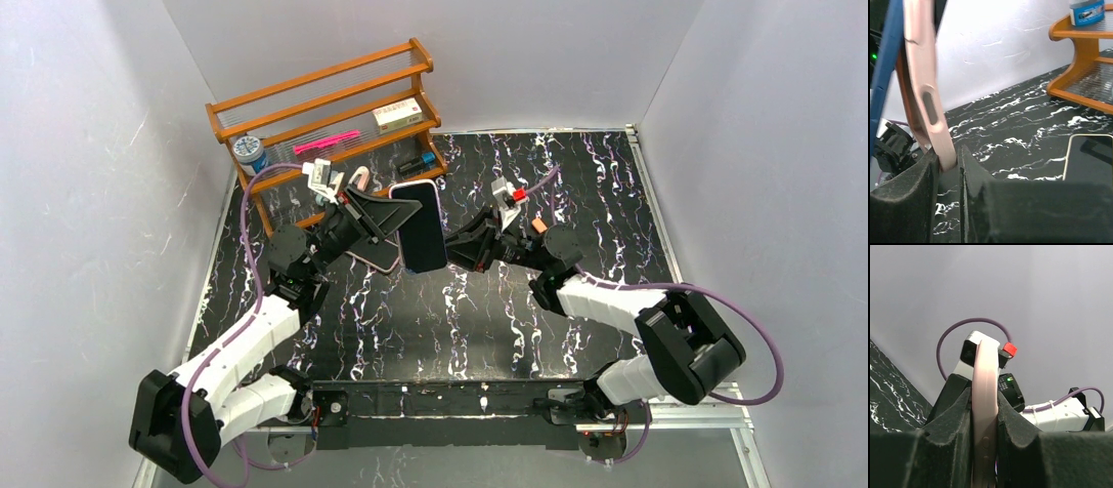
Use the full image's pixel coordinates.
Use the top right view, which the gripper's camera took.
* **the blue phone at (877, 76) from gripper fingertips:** 7 cm.
